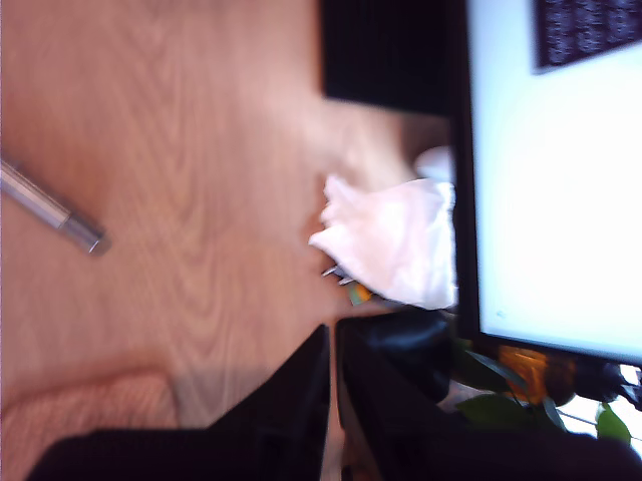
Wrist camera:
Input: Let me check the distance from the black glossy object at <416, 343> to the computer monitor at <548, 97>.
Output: About 22.7cm.
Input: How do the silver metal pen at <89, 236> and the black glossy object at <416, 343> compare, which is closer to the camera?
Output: The silver metal pen.
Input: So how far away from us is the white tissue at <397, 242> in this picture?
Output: About 37.0cm.
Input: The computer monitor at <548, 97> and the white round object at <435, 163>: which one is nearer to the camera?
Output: The computer monitor.
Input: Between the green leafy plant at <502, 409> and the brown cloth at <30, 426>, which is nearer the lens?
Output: The brown cloth.
